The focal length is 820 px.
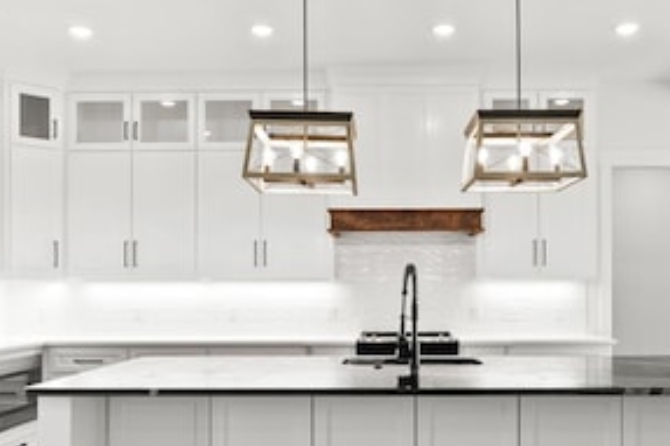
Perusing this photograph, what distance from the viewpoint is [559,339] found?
226 inches

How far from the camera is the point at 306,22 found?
504cm

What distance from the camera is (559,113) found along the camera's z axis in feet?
11.3

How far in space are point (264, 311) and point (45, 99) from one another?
2.26 metres

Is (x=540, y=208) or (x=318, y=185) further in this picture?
(x=540, y=208)

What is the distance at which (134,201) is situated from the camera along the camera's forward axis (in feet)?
20.8

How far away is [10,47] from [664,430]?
15.7ft

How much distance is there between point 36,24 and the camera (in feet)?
17.4

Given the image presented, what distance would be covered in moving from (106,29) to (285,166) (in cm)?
188

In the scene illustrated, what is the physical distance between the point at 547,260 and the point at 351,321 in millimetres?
1592

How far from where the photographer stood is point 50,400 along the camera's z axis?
310 cm

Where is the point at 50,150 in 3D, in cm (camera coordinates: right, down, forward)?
(-209, -52, 630)

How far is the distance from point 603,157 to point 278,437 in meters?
4.06

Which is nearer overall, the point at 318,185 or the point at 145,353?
the point at 318,185

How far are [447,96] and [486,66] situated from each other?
0.35 meters

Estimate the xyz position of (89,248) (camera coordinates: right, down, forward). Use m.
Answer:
(-1.83, 0.21, 6.33)

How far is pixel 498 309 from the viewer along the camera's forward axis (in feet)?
20.9

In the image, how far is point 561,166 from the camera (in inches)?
143

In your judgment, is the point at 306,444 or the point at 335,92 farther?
the point at 335,92

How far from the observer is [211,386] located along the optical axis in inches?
119

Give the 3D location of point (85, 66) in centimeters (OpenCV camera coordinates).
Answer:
(-180, -112, 625)
